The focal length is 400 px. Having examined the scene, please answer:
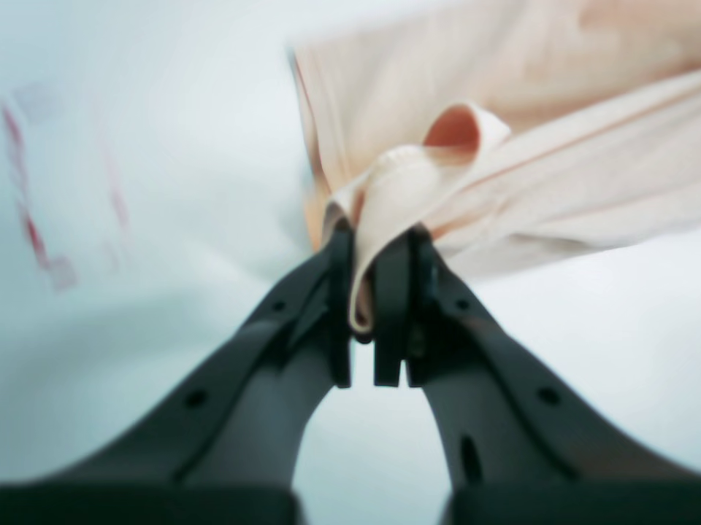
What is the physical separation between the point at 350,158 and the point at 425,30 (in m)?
0.11

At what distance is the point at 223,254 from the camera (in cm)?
29.8

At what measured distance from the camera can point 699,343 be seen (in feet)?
0.85

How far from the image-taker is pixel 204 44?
0.33 meters

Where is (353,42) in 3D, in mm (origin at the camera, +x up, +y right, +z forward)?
(166, 2, 300)

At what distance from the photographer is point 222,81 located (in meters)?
0.32

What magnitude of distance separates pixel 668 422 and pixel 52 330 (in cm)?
44.5

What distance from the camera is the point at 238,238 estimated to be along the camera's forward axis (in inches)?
11.74

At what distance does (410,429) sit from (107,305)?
238mm

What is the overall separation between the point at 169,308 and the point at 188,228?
6.1cm

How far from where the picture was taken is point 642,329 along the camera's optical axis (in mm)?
265

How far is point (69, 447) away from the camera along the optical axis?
29.2 cm

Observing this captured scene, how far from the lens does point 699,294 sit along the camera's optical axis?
26.2cm

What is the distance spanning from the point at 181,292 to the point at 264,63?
0.19 meters

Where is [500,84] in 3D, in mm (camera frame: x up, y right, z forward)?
(118, 99, 256)

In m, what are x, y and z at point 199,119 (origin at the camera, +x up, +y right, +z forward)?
(0.111, -0.116, 0.317)

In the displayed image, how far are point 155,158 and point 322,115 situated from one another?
0.453ft

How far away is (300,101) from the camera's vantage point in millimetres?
303
